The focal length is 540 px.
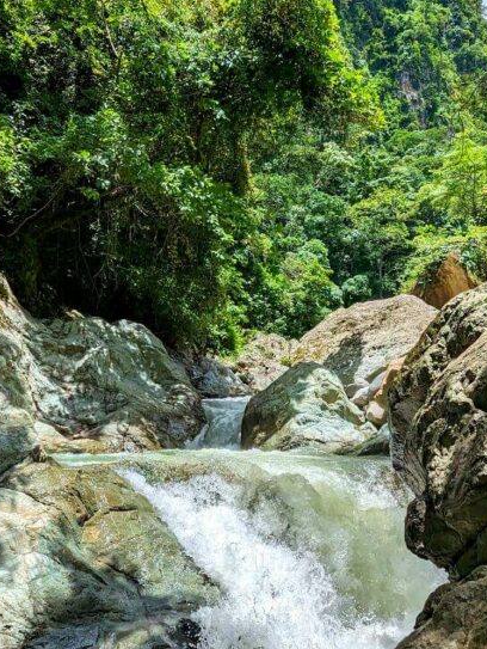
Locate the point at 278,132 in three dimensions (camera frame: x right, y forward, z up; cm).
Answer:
(90, 1326, 468)

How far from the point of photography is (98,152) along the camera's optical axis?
1013 cm

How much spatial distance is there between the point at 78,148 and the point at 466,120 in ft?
73.0

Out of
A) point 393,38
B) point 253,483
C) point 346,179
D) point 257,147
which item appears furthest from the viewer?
point 393,38

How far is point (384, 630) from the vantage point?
4.92 metres

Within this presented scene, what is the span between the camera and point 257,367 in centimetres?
1724

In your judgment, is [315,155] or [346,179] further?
[346,179]

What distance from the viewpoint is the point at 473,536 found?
338cm

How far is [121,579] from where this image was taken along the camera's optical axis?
15.6 feet

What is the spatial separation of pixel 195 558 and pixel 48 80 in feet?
36.1

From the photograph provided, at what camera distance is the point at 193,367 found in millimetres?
14037

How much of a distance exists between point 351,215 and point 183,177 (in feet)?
56.9

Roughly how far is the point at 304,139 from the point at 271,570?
1164cm

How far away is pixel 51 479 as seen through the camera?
5.27 m

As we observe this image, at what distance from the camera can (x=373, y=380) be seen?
42.0ft

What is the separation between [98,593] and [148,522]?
1085 millimetres

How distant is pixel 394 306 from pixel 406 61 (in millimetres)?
42692

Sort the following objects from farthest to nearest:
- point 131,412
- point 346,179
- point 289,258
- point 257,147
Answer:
point 346,179 → point 289,258 → point 257,147 → point 131,412

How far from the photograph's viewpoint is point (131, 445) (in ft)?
30.1

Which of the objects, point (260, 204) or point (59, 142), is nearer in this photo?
point (59, 142)

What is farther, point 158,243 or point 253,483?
point 158,243

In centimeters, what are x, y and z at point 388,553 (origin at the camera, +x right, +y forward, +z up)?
(159, 566, -250)

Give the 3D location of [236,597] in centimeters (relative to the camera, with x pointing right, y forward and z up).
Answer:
(-5, 502, -260)
